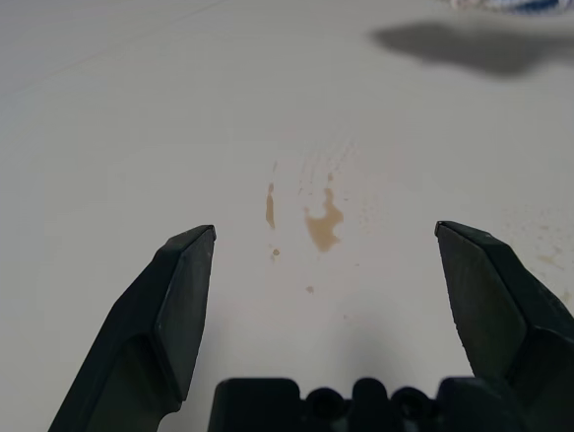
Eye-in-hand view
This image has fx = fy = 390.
Camera-to-point at (180, 111) range?
13.6 inches.
how far apart the point at (507, 115) and the point at (33, 272)
15.0 inches.
Give me the depth of the point at (194, 165).
11.4 inches.
Distance of the point at (56, 398) relative to the point at (307, 211)?
6.4 inches.
What's the distance from my viewpoint to the point at (131, 41)?
18.3 inches.
how far between the point at (180, 111) and the point at (131, 41)
7.4 inches.
Does the point at (507, 115) lie farther from the camera than the point at (307, 211)? Write 1 for yes and 0 for no.
1
